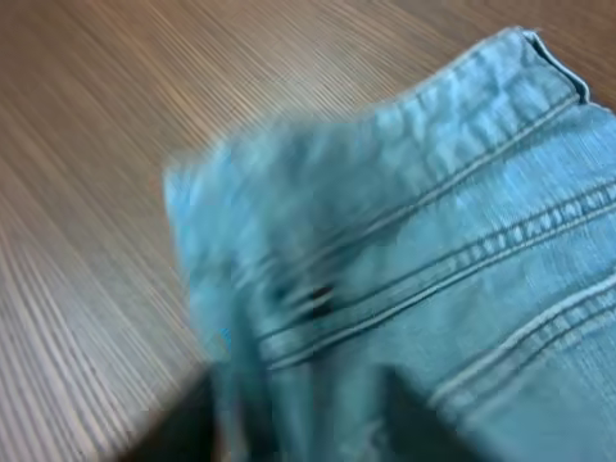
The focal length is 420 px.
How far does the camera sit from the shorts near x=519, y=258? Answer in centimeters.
Approximately 19 centimeters

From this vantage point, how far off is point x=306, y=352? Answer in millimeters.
Approximately 195 millimeters

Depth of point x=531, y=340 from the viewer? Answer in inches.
Approximately 7 inches

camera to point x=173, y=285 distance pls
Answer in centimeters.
Approximately 22 centimeters

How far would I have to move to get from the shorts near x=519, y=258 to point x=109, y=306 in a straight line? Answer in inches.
Approximately 8 inches

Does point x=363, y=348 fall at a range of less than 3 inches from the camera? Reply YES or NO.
NO

